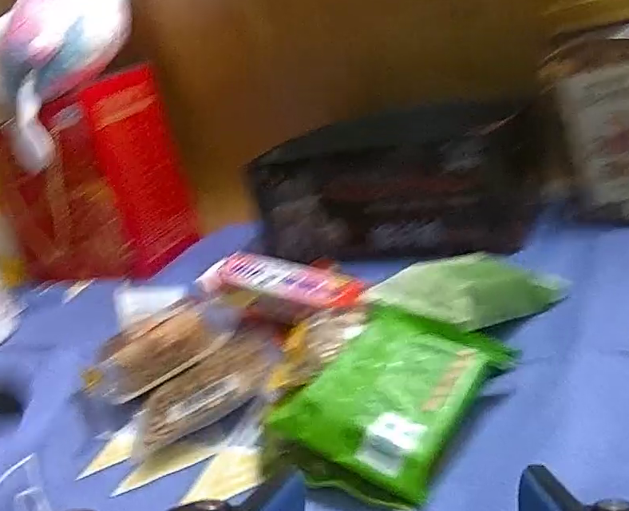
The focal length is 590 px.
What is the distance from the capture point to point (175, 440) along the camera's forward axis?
249 millimetres

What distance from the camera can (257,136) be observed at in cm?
56.4

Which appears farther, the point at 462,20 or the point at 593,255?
the point at 462,20

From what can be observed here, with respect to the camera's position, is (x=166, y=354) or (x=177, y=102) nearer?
(x=166, y=354)

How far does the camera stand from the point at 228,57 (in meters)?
0.54

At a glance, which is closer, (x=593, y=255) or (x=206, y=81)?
(x=593, y=255)

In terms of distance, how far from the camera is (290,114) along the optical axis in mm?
536

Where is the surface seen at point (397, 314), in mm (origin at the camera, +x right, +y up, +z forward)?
(33, -23, 231)

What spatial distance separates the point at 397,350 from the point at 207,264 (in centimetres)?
29.9

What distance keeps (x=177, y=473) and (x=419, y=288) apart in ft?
0.43

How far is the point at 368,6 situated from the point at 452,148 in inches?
7.72

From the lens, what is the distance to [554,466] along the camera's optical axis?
15.9 centimetres

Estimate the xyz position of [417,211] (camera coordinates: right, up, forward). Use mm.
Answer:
(62, 27, 356)

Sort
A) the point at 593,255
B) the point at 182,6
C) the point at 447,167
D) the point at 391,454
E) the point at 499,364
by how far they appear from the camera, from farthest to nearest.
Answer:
the point at 182,6 → the point at 447,167 → the point at 593,255 → the point at 499,364 → the point at 391,454

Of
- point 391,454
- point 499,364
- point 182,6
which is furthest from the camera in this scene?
point 182,6

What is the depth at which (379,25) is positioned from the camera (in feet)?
1.50

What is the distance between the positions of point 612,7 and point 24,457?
409mm

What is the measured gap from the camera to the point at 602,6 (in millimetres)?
289

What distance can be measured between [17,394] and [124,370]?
133 millimetres

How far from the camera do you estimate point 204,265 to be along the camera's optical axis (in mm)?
489

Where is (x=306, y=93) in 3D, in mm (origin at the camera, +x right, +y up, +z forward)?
(-11, 145, 519)

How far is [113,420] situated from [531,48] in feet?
1.23

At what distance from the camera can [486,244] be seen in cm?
32.8
